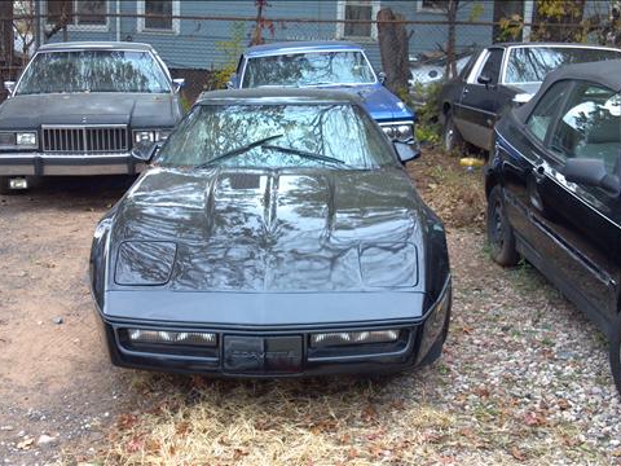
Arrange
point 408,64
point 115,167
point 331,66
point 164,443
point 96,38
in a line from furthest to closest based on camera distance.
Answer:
point 96,38 → point 408,64 → point 331,66 → point 115,167 → point 164,443

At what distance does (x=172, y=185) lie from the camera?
4820 millimetres

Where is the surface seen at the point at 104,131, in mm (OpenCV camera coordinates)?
(-1975, -973, 7974)

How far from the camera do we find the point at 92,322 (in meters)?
5.42

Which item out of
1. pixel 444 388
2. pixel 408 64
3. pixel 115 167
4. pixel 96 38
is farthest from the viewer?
pixel 96 38

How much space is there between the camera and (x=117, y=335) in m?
3.89

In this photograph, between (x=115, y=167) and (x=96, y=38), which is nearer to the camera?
(x=115, y=167)

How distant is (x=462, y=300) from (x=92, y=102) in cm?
457

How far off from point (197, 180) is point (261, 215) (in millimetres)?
691

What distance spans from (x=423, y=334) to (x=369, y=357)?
283mm

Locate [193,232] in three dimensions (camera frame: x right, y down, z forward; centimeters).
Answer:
(-59, 0, 425)

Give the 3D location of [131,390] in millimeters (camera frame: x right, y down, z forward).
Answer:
(-948, 832, 4411)

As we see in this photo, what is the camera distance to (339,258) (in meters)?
4.04

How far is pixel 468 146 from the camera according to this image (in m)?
10.9

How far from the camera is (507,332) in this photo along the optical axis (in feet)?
17.0

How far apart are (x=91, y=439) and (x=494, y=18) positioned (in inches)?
661

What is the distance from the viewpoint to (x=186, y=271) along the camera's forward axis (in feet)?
13.0

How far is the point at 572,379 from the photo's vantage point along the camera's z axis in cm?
452

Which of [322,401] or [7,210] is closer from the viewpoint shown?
[322,401]

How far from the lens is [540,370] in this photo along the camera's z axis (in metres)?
4.63

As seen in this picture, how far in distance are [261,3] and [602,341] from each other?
10460mm

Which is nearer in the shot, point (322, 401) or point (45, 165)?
point (322, 401)

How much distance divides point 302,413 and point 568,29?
11.3 metres
